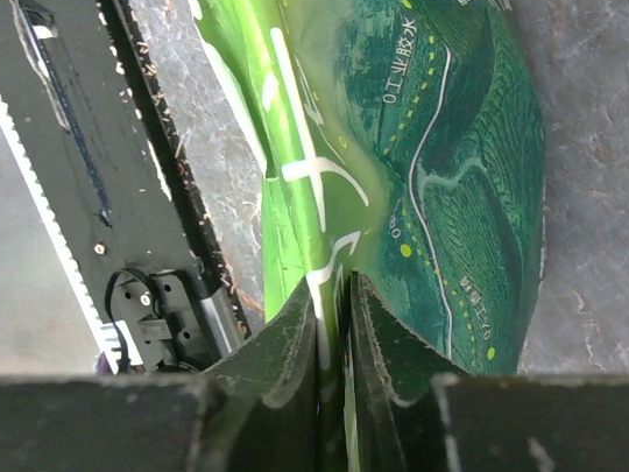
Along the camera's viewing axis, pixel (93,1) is 33.7 cm out.
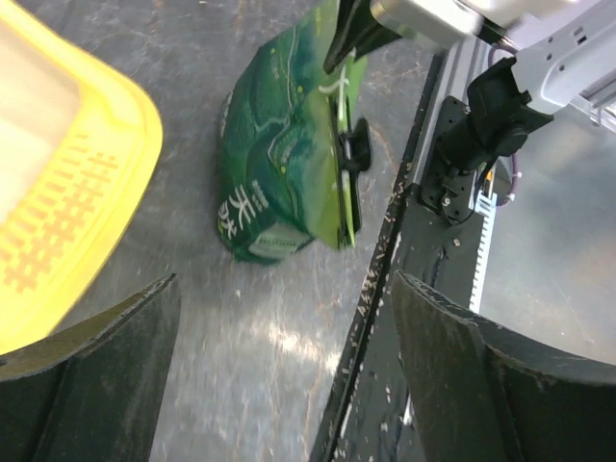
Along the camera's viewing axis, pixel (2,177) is 36.5 cm out.
